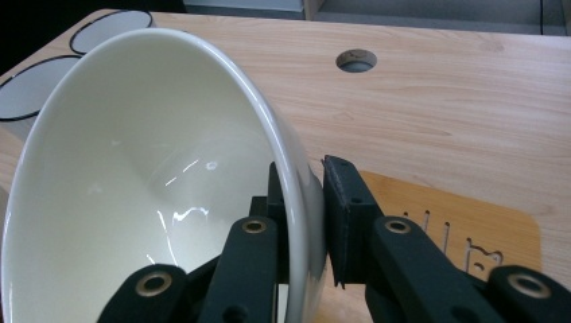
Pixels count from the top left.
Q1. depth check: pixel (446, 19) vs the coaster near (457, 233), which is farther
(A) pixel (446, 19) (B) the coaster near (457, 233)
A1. (A)

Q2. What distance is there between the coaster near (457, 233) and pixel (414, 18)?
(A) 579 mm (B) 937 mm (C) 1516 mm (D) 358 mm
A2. (C)

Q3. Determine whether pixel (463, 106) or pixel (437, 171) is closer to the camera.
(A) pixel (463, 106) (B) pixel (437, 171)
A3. (B)

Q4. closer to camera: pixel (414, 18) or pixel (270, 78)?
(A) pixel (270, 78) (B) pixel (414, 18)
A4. (A)

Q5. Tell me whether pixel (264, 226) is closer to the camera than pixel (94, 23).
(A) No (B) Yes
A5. (B)

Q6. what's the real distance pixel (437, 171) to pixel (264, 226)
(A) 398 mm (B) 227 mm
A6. (B)

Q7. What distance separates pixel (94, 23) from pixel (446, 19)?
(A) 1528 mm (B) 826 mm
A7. (A)

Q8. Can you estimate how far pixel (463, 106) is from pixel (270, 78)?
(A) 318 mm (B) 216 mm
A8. (B)

